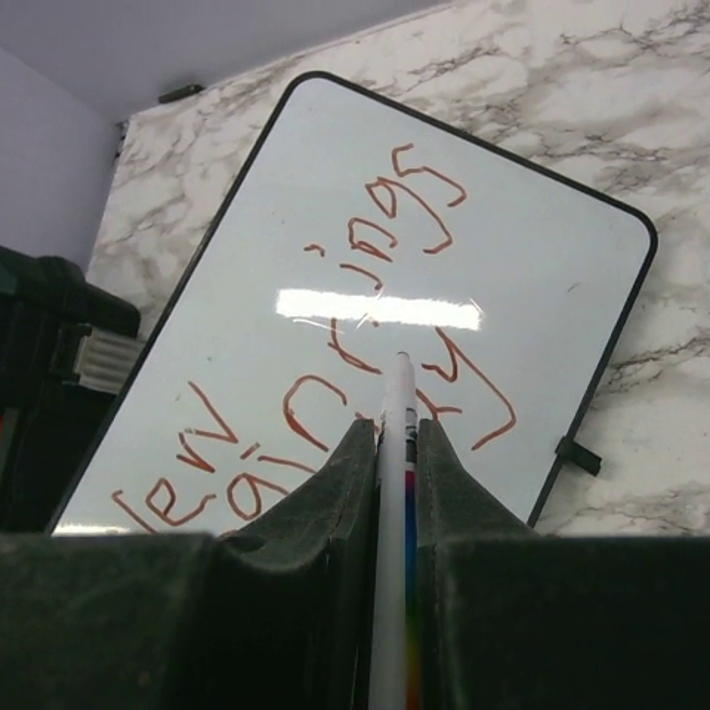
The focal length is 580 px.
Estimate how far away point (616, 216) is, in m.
0.412
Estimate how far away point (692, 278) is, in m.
0.421
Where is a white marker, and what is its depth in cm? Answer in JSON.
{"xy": [386, 669], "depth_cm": 8.6}
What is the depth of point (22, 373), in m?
0.555
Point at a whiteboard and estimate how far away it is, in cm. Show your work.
Position in the image: (377, 232)
Edge pixels: (176, 293), (557, 466)
Span in the image = √((557 − 176)² + (466 − 293)²) = 418 px
Actual span ≈ 29.6 cm
Depth = focal length × actual span / span in the image = 580 × 29.6 / 418 = 41.1 cm
